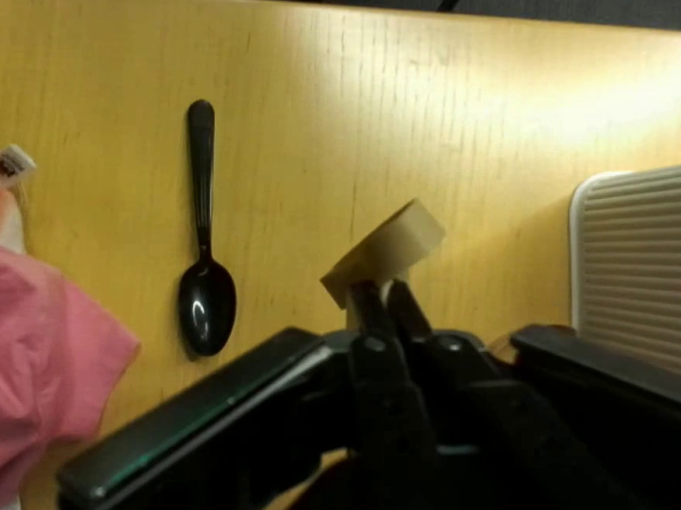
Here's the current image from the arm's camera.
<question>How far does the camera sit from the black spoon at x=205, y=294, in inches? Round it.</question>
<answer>Maybe 13 in.</answer>
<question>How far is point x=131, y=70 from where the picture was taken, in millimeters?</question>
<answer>About 350 mm from the camera.</answer>
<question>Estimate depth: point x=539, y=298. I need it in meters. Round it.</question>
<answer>The depth is 0.37 m.</answer>
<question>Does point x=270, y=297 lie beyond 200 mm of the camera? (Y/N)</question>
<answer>Y</answer>
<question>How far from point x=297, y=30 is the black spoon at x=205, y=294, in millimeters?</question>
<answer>Estimated: 177 mm.</answer>
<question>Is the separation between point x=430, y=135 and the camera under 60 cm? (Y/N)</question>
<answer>Y</answer>
